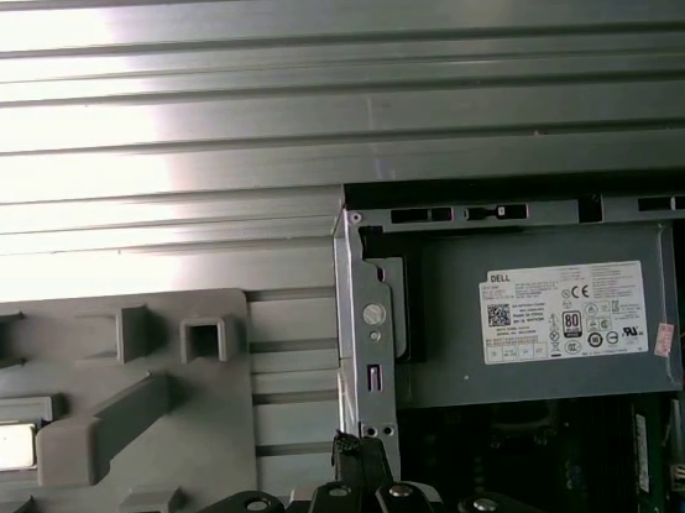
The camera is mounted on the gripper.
Q1. The point at (590, 344) is it farther from camera than the point at (529, 99)? Reply YES or NO.
A1. NO

Q2. The point at (353, 223) is it farther from camera than the cpu seen at (14, 448)? Reply YES or NO.
A2. NO

Q3. I'd like the distance from the camera to the point at (103, 64). Give it in centimetres. A rough figure will do. Tell me briefly.
A3. Somewhere near 38cm.

Q4. What's the depth to the grey tray seen at (221, 457) in centimetres? A rough figure will do. Tell me briefly.
A4. That's 37cm.

